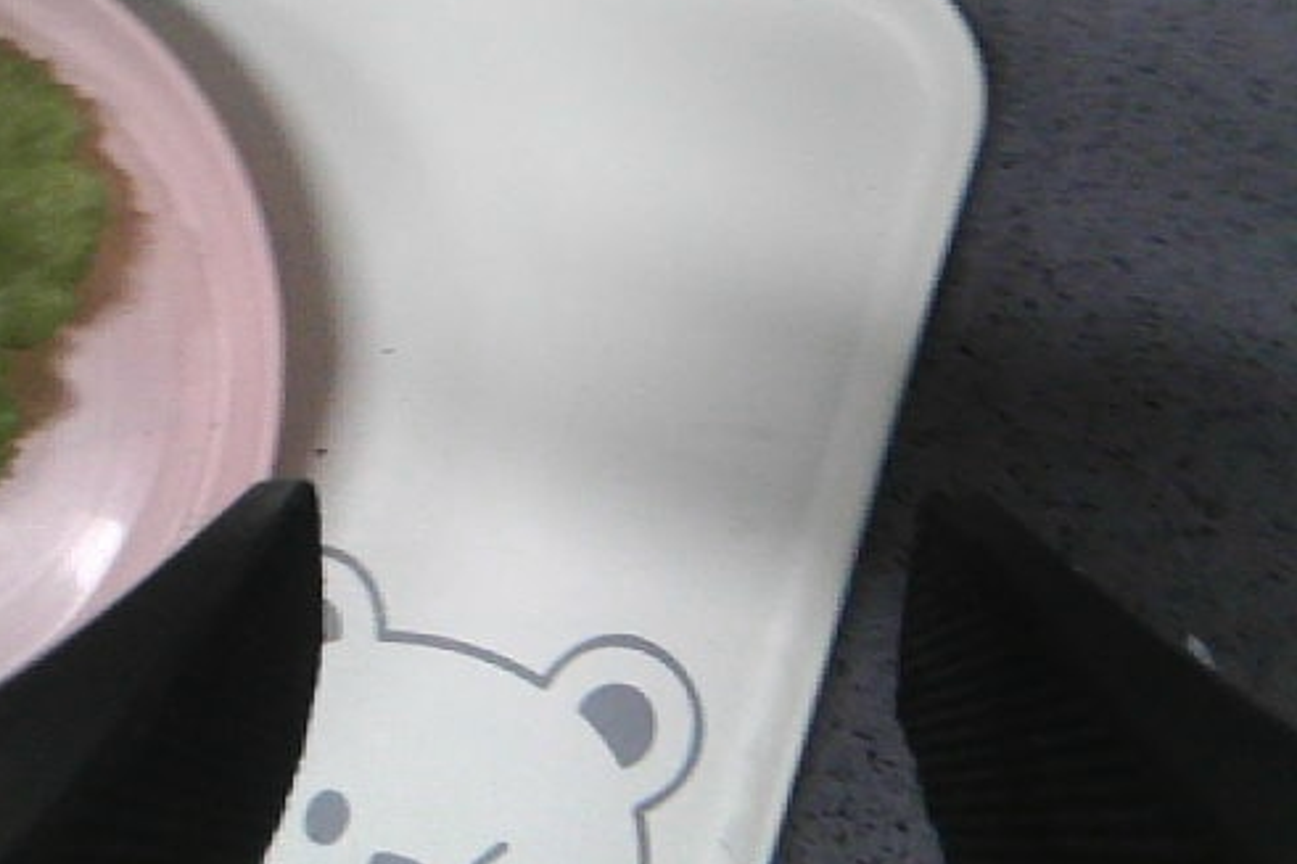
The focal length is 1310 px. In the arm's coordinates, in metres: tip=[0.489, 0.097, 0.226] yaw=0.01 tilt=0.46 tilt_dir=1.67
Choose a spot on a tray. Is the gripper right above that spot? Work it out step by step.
Tray: at (608, 151)
Spot straight below the gripper: (637, 464)
Gap right in the picture ≈ -0.007 m
Gap up in the picture ≈ 0.068 m
Picture right, in the arm's axes = (cos(yaw), sin(yaw)) = (cos(0.01), sin(0.01)) = (1.000, 0.010)
Picture up, in the arm's axes = (-sin(yaw), cos(yaw)) = (-0.010, 1.000)
Move = gap right × picture right + gap up × picture up = -0.007 × (1.000, 0.010) + 0.068 × (-0.010, 1.000) = (-0.008, 0.068) m
New position = tip + move = (0.489, 0.097) + (-0.008, 0.068) = (0.481, 0.165) m
Length of the move = √((-0.008)² + 0.068²) = 0.068 m
Lined up (within 0.02 m)? 0.068 ≥ 0.02, so no
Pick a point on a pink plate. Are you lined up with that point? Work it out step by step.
Pink plate: at (157, 429)
Spot straight below the gripper: (637, 464)
Gap right in the picture ≈ -0.103 m
Gap up in the picture ≈ 0.006 m
Picture right, in the arm's axes = (cos(yaw), sin(yaw)) = (cos(0.01), sin(0.01)) = (1.000, 0.010)
Picture up, in the arm's axes = (-sin(yaw), cos(yaw)) = (-0.010, 1.000)
Move = gap right × picture right + gap up × picture up = -0.103 × (1.000, 0.010) + 0.006 × (-0.010, 1.000) = (-0.103, 0.005) m
New position = tip + move = (0.489, 0.097) + (-0.103, 0.005) = (0.386, 0.102) m
Length of the move = √((-0.103)² + 0.005²) = 0.103 m
Lined up (within 0.02 m)? 0.103 ≥ 0.02, so no
